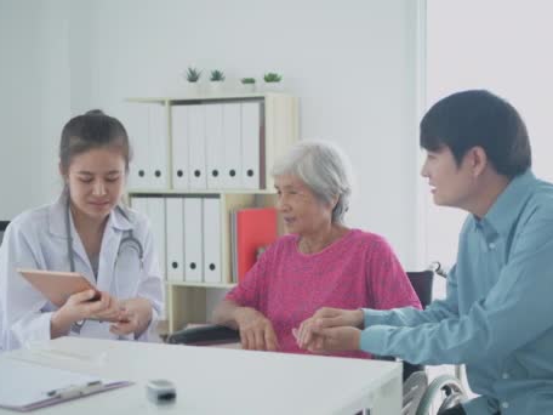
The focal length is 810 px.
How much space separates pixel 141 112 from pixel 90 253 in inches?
75.9

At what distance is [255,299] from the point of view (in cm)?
251

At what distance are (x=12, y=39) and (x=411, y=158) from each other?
2.24 meters

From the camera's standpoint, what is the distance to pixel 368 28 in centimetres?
398

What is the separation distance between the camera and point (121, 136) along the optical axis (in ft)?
7.67

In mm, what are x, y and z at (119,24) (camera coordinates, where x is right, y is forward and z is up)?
(-905, 4700, 1052)

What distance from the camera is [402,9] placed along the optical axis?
3.89 metres

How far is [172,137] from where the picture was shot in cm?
404

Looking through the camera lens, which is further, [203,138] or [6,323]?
[203,138]

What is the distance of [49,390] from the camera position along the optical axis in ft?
4.71

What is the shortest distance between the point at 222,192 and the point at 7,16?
1592 millimetres

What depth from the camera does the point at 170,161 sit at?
4063 mm

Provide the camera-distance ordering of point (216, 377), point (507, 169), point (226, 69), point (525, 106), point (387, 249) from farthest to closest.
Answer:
point (226, 69), point (525, 106), point (387, 249), point (507, 169), point (216, 377)

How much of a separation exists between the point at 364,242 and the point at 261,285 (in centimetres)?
36

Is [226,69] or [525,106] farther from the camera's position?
[226,69]

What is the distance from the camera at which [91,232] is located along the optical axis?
235 centimetres

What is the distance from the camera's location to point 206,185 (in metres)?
3.98

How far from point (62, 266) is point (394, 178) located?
2.10 meters

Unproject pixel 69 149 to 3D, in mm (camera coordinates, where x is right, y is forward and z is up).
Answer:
(-582, 2296, 162)

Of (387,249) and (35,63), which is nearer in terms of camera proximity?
(387,249)

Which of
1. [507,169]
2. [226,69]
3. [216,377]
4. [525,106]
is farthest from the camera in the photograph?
[226,69]

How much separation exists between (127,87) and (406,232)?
1.84 metres

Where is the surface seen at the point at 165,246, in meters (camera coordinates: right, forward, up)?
(-0.55, 4.06, -0.20)
